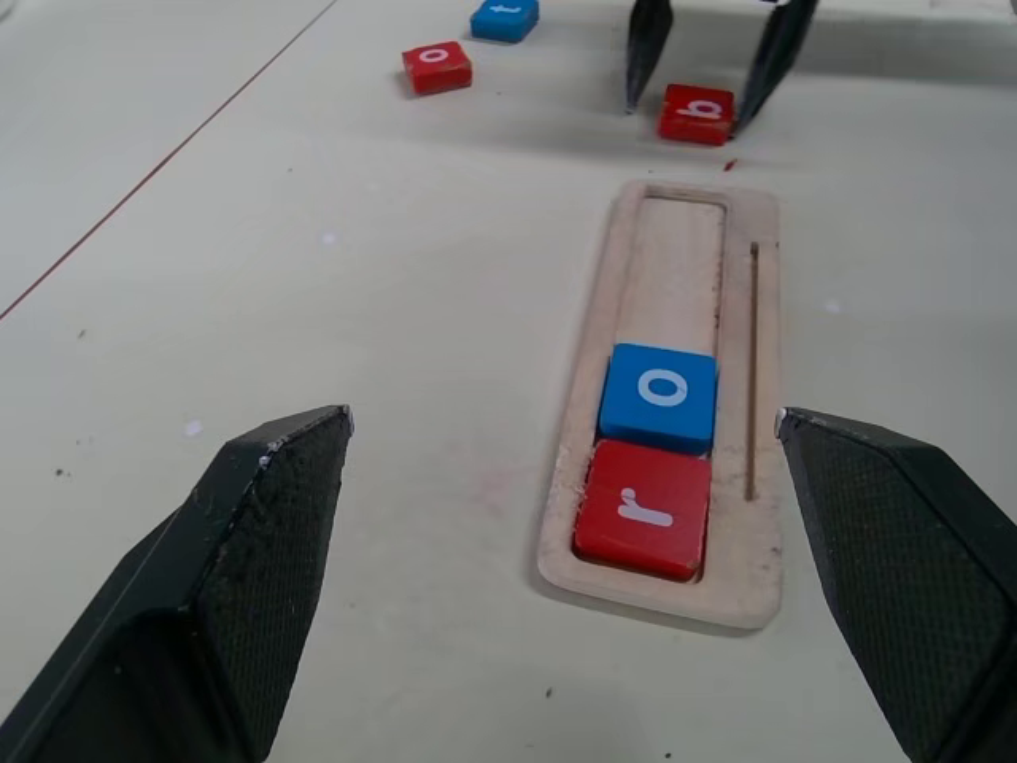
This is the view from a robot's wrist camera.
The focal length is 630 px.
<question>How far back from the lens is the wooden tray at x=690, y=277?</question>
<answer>22.0 centimetres</answer>
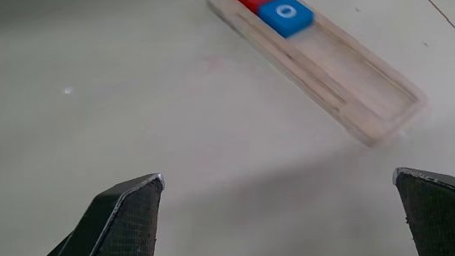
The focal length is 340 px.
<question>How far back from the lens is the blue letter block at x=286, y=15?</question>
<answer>24.3 centimetres</answer>
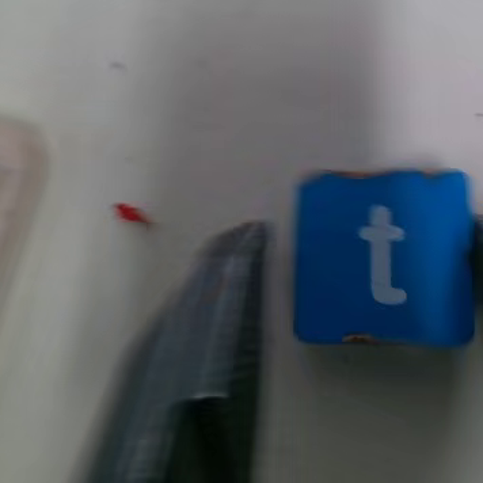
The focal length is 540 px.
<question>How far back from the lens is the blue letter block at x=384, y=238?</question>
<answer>9.5 centimetres</answer>
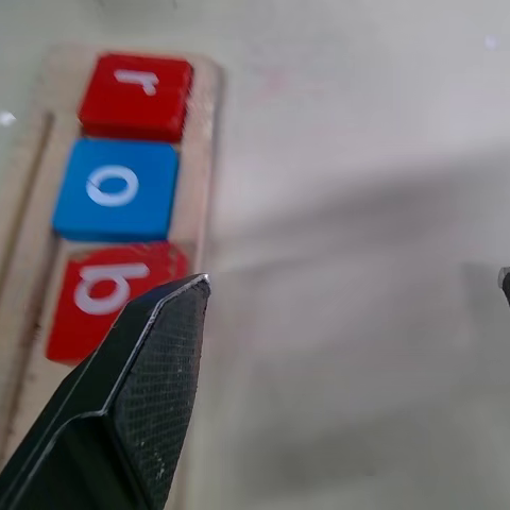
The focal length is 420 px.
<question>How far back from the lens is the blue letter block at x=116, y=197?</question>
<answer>12.0 centimetres</answer>
